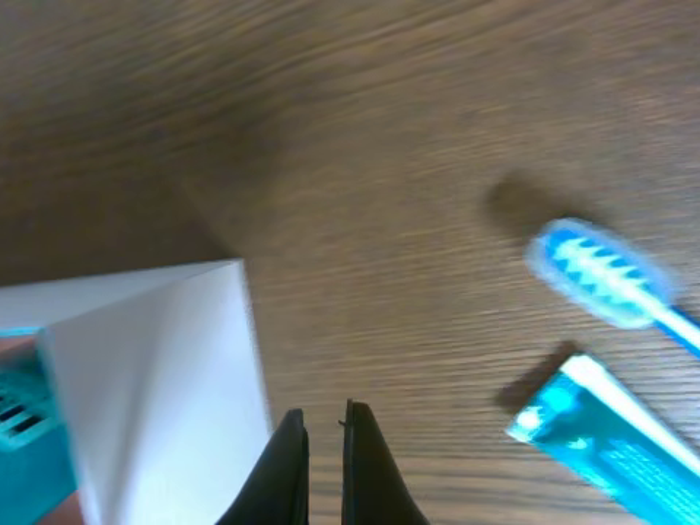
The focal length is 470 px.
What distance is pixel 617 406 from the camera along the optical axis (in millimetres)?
153

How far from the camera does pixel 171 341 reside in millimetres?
143

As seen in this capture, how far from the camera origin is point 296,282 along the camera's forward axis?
182 millimetres

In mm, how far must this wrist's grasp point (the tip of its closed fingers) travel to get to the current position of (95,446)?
58

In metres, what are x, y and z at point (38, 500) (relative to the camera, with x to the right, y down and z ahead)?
(-0.073, 0.056, 0.104)

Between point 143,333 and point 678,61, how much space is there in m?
0.170

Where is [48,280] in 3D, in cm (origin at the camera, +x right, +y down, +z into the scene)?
(-14.5, 0.9, 21.5)

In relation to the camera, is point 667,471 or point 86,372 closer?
point 86,372

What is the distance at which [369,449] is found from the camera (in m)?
0.075

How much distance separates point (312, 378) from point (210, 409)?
0.043 m

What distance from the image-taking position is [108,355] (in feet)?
0.388

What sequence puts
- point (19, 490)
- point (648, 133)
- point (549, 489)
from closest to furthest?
point (19, 490) < point (648, 133) < point (549, 489)

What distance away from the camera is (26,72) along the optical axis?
19.9 cm

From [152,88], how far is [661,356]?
0.205 metres

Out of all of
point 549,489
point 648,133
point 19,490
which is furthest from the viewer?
point 549,489

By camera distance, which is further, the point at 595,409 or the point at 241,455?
the point at 241,455

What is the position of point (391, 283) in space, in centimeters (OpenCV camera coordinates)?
(1.4, 0.8, 17.2)

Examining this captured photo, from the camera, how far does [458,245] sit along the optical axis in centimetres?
16.4

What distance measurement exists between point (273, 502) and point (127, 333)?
0.084 metres

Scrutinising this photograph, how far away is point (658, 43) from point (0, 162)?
265 millimetres

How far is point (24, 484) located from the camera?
102 mm

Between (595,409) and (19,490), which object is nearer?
(19,490)

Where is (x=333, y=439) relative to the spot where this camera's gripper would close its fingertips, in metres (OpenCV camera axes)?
(0.002, 0.036, 0.095)

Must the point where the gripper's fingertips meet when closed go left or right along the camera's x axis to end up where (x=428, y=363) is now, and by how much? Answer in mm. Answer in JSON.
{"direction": "right", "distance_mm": 36}

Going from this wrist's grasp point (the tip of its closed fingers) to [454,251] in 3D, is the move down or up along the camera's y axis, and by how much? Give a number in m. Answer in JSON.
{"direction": "up", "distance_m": 0.038}

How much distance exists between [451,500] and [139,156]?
0.604 ft

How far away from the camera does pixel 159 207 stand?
7.57 inches
